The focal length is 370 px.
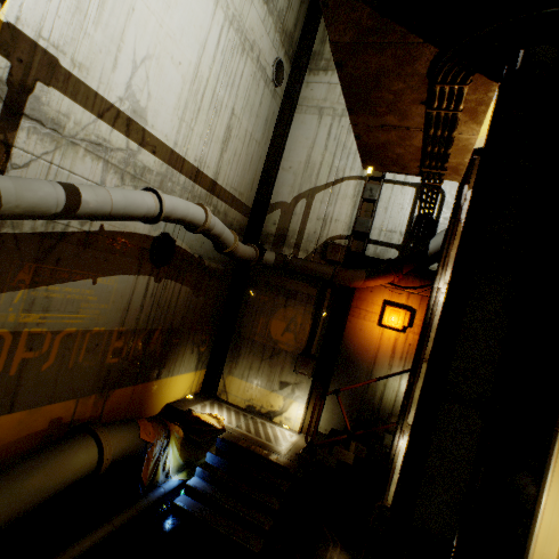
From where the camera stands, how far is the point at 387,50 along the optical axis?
4348 millimetres

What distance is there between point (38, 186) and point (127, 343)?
4629 mm

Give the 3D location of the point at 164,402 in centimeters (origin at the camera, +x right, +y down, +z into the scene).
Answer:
(-318, 338, 1006)

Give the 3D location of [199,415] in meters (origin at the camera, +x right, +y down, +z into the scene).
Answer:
(-2.18, 3.67, 9.85)

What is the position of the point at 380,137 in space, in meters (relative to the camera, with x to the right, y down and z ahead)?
(1.79, -2.53, 6.52)

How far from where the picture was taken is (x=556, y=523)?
669 centimetres

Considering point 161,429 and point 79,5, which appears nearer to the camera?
point 79,5

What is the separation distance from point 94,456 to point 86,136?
5389 mm

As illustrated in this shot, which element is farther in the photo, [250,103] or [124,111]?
[250,103]

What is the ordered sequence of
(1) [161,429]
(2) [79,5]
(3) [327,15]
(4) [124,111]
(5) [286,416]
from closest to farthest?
1. (3) [327,15]
2. (2) [79,5]
3. (4) [124,111]
4. (1) [161,429]
5. (5) [286,416]

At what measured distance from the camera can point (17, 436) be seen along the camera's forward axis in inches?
240

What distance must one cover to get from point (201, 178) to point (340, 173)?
4580 millimetres

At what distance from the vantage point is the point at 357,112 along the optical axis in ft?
19.3

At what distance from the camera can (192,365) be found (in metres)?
11.0

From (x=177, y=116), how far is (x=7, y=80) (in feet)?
11.5

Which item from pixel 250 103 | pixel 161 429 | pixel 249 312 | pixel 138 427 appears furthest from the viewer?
pixel 249 312

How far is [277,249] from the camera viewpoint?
11775 millimetres

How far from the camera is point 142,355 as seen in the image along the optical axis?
340 inches

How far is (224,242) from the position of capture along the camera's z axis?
8.56 meters

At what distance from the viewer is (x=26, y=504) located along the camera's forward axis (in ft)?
16.7

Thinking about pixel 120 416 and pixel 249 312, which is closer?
pixel 120 416

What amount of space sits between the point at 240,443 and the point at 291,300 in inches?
171

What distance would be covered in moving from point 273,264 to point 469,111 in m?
6.64
